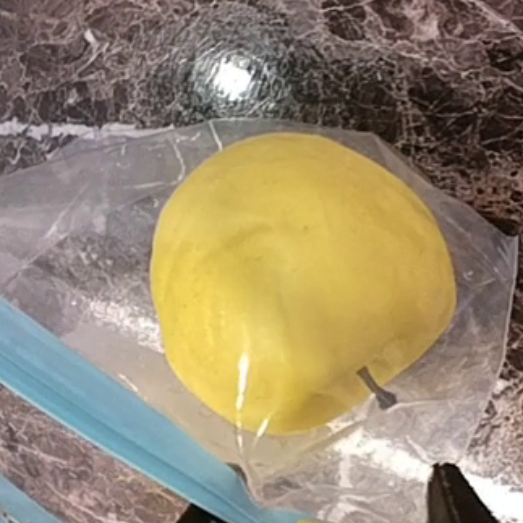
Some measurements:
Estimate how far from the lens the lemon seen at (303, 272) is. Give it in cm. I'd say 11.0 cm.
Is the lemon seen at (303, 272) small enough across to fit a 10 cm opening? yes
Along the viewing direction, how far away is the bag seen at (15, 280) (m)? The depth is 0.214 m.
